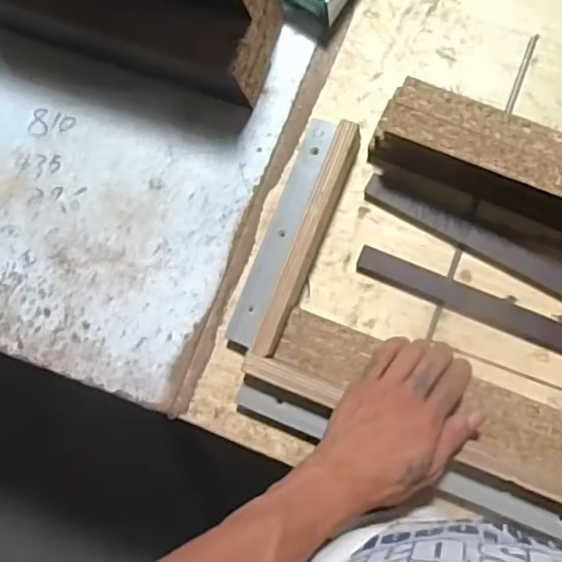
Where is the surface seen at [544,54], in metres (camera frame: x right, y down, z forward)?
(0.247, -0.212, 0.544)

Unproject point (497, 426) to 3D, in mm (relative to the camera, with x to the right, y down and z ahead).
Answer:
(184, 122, 508)

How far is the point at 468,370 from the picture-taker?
0.501 metres

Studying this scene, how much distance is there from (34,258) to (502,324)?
446 mm

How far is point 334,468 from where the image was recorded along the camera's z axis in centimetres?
44.7

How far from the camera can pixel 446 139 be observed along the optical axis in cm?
47.7

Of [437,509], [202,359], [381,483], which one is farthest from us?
[202,359]

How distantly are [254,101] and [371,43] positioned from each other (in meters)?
0.128

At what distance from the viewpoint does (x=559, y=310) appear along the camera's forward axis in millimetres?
525

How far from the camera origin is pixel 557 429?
1.646 ft

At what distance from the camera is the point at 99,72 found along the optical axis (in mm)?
603

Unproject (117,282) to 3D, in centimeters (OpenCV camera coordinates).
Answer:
(-15.4, 0.0, 59.1)

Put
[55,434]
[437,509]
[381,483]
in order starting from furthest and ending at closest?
[55,434] → [437,509] → [381,483]

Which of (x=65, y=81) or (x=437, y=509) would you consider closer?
(x=437, y=509)

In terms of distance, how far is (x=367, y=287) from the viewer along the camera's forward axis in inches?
21.91

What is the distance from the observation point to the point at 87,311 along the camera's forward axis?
593 millimetres

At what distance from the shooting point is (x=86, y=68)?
604 millimetres

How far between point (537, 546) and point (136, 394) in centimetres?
36.1

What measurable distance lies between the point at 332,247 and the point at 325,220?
26mm

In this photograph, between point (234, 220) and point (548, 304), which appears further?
point (234, 220)

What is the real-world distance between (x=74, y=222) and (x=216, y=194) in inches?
5.55

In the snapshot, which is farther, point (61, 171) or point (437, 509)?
point (61, 171)

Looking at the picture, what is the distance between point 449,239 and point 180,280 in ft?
0.828
